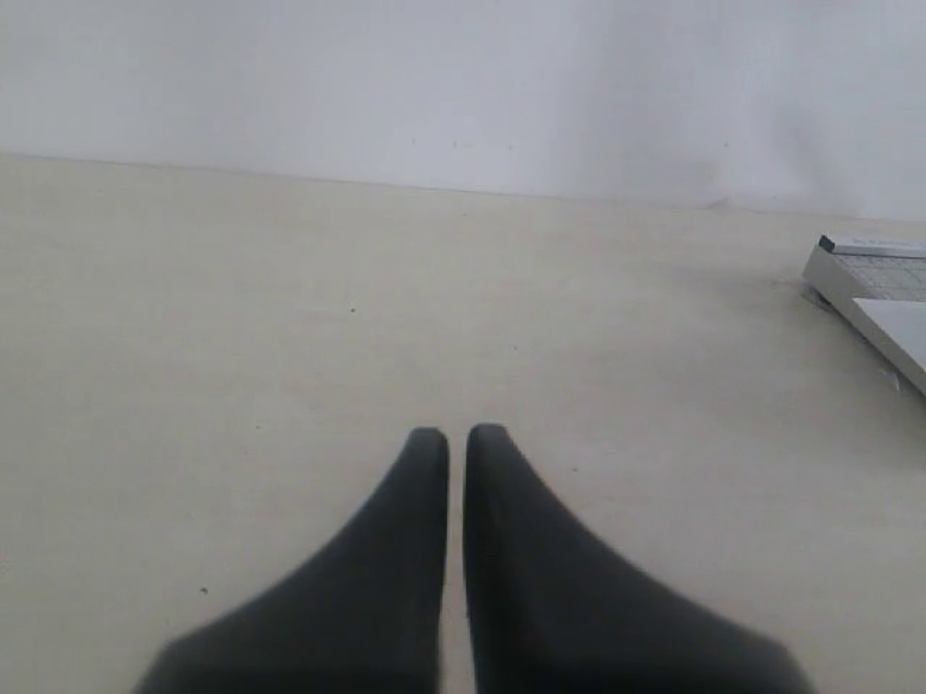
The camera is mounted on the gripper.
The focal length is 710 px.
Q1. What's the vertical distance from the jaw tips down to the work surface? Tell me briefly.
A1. The fingertips are 18 cm off the work surface.

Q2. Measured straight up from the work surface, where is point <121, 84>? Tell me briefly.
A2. Measured up from the work surface, point <121, 84> is at 7 cm.

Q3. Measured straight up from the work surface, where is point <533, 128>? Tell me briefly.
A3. Measured up from the work surface, point <533, 128> is at 7 cm.

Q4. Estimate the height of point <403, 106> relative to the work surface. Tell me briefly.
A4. Point <403, 106> is 8 cm above the work surface.

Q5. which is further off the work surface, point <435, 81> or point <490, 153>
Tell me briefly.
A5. Of point <435, 81> and point <490, 153>, point <435, 81> is higher.

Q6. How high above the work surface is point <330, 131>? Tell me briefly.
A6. Measured up from the work surface, point <330, 131> is at 5 cm.

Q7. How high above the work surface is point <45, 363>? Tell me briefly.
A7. Measured up from the work surface, point <45, 363> is at 0 cm.

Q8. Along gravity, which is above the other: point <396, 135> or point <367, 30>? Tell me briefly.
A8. The one that's higher is point <367, 30>.

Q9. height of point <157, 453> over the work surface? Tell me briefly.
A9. Measured up from the work surface, point <157, 453> is at 0 cm.

